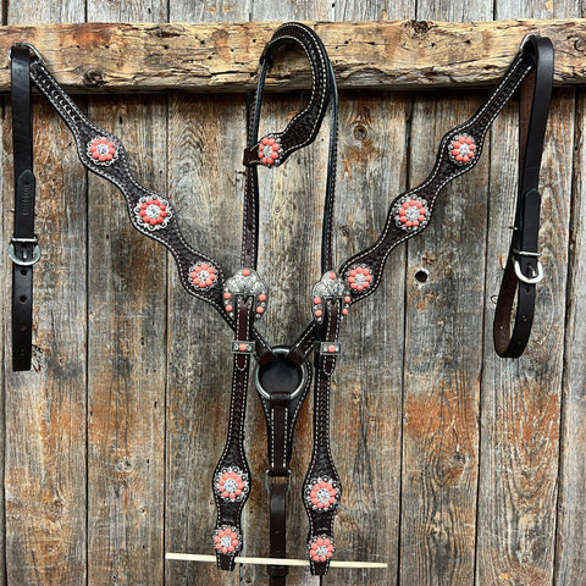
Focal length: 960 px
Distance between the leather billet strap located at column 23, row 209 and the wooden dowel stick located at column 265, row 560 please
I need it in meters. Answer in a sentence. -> The segment joining the leather billet strap located at column 23, row 209 and the wooden dowel stick located at column 265, row 560 has a length of 0.64 metres.
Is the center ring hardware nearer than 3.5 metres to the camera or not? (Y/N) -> Y
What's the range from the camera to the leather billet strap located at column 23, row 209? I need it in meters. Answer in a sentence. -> From the look of it, the leather billet strap located at column 23, row 209 is 1.41 metres from the camera.
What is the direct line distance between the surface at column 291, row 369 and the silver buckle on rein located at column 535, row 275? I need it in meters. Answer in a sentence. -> The 3D distance between the surface at column 291, row 369 and the silver buckle on rein located at column 535, row 275 comes to 0.39 metres.
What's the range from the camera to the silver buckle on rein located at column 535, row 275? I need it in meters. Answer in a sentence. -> From where the picture was taken, the silver buckle on rein located at column 535, row 275 is about 1.42 metres away.
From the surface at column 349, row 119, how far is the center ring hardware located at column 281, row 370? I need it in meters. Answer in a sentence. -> Going straight from the surface at column 349, row 119 to the center ring hardware located at column 281, row 370 covers 0.41 metres.
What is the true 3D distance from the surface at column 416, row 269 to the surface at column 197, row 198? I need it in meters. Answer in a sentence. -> The real-world distance between the surface at column 416, row 269 and the surface at column 197, row 198 is approximately 0.37 metres.
